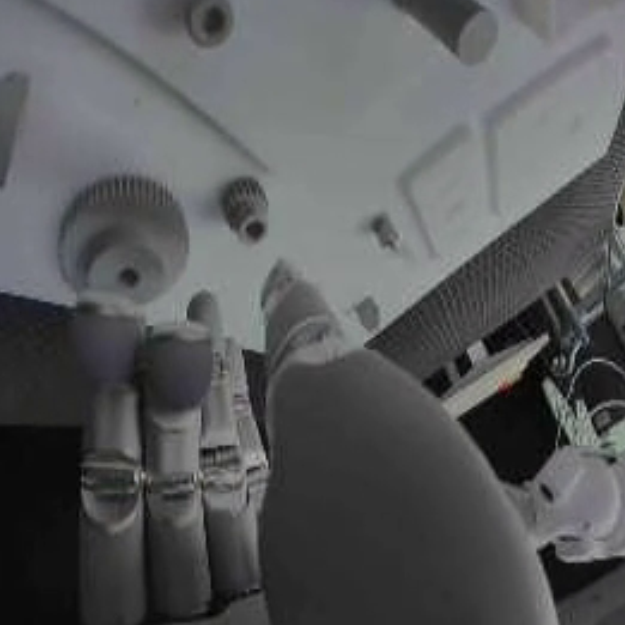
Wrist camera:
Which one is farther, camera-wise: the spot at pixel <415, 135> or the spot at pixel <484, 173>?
The spot at pixel <484, 173>
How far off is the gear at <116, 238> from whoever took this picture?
11.9cm
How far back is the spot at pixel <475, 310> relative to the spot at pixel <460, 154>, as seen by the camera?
29.1cm
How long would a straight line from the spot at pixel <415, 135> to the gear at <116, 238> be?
15.3cm
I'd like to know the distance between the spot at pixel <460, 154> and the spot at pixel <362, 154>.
7.0cm
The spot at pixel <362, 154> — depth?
16.6cm
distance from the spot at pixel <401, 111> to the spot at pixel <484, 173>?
10.0cm
